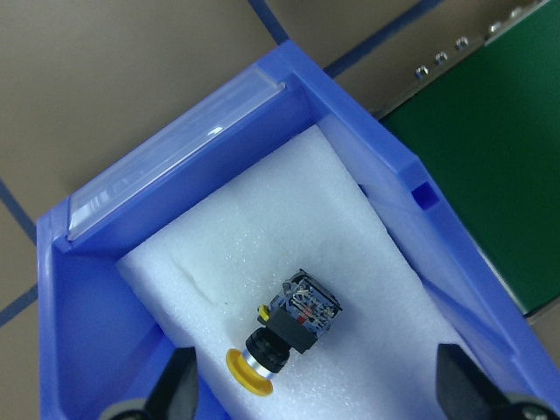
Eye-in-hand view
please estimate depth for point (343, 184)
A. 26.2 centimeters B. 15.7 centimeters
A. 26.2 centimeters
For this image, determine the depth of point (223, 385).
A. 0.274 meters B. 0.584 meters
A. 0.274 meters
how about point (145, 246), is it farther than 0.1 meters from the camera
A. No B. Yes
B. Yes
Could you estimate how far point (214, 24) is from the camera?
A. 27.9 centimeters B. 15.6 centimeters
A. 27.9 centimeters
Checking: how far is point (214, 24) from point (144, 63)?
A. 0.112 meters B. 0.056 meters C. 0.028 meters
B. 0.056 meters
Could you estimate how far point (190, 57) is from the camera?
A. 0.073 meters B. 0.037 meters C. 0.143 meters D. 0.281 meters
D. 0.281 meters
